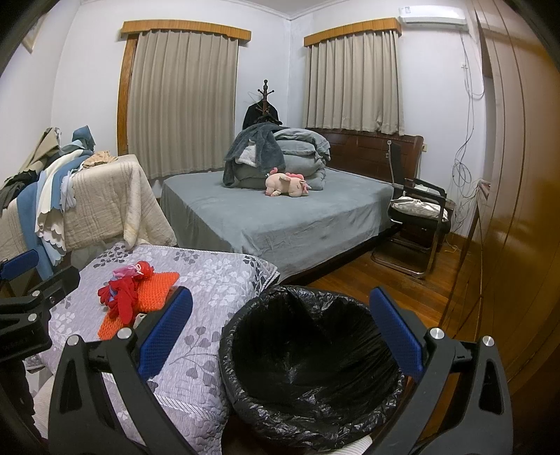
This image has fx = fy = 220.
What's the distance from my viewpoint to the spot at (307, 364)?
43.9 cm
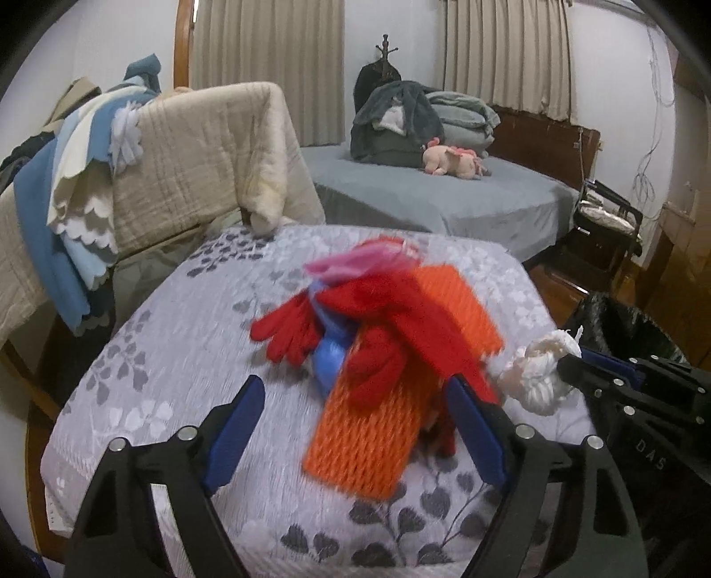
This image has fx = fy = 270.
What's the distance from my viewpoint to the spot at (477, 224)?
78.3 cm
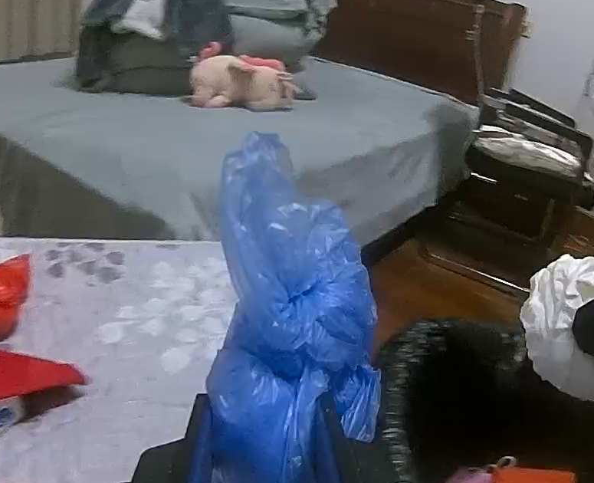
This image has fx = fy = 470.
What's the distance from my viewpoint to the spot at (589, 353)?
13.8 cm
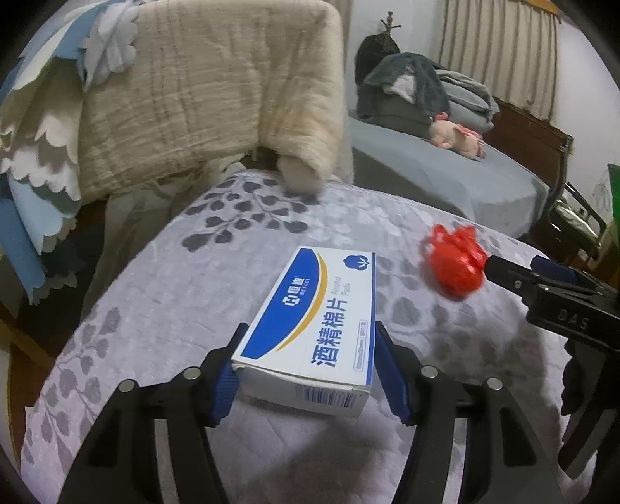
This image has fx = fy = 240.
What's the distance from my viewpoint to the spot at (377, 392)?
12.8 cm
